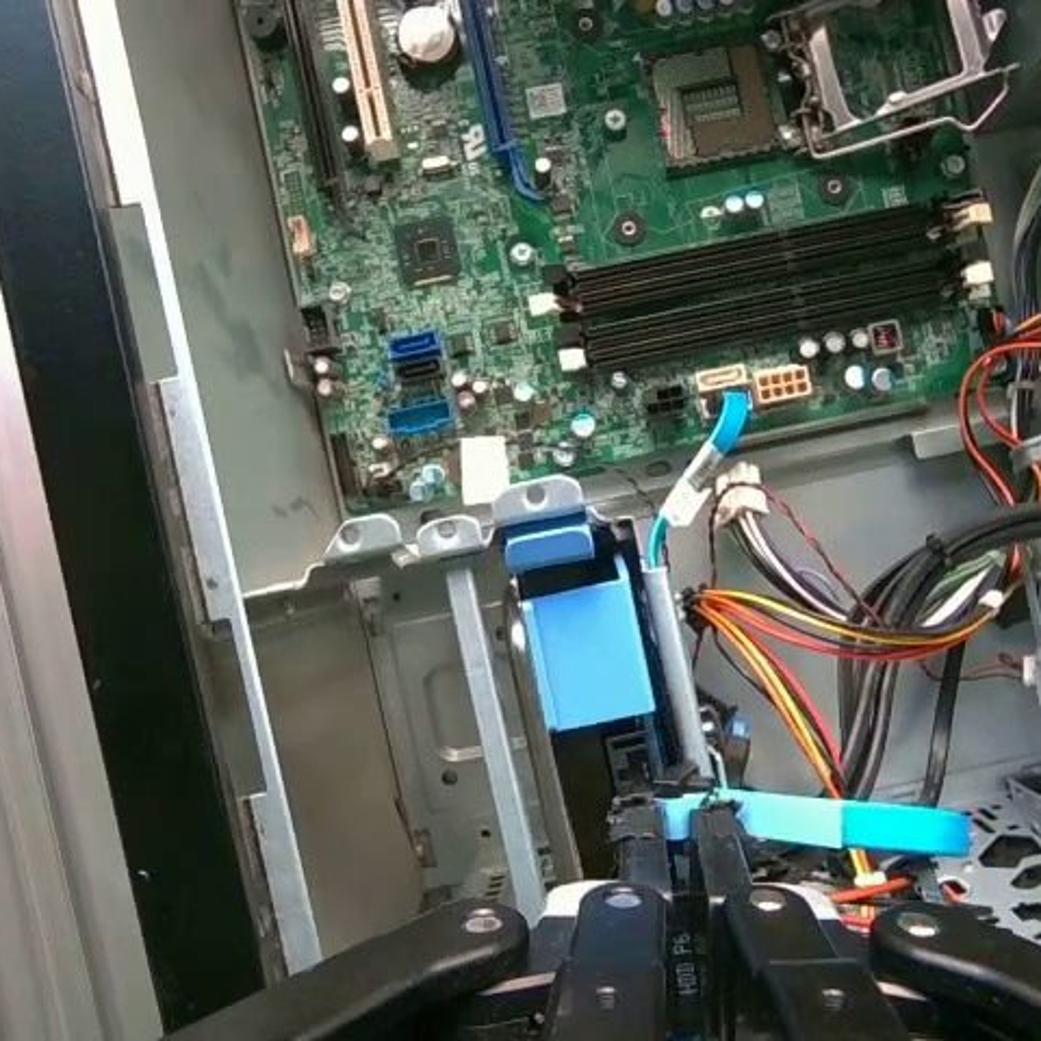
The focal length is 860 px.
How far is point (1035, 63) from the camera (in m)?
0.27
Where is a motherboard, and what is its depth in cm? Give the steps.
Location: (577, 217)
Endpoints: (289, 255), (983, 255)
Apparent size = 983 - 289 = 694 px
Real size: about 24.0 cm
Distance = focal length * real size / apparent size = 860 * 24.0 / 694 = 29.7 cm
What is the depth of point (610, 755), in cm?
16.8
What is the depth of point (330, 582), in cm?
18.1
